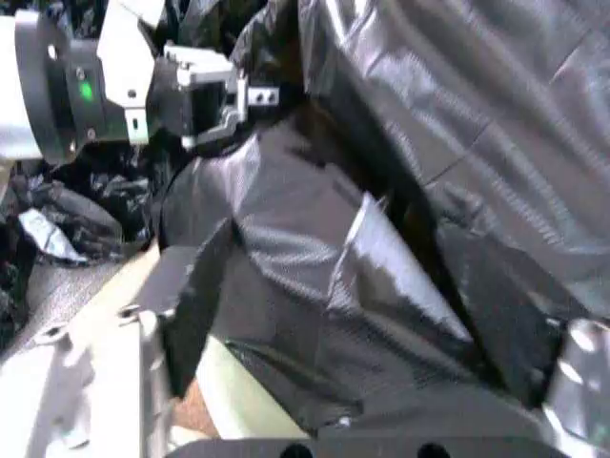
[request] What's the camera depth reading for the surface at column 58, row 306? Measure in centimeters. Digits only.
[reply] 75.4
[request] Where along the depth axis is the surface at column 151, row 177, counting from the camera? Measure in centimeters. Digits only.
[reply] 76.8
[request] closer to camera: the surface at column 62, row 69 or the surface at column 208, row 118?
[reply] surface at column 62, row 69
[request] From the camera, how far is the surface at column 34, row 43? Measure in centimeters. Digits only.
[reply] 20.2
[request] How far from the camera would you say the surface at column 168, row 156 is? Measure in centimeters. Digits only.
[reply] 75.0
[request] what depth is the surface at column 101, row 254 at
Measure in centimeters. Digits only.
[reply] 75.1
[request] Please compute the straight-line distance between the surface at column 34, row 43 and the surface at column 208, row 118. Measure in centimeters. Digits only.
[reply] 12.0
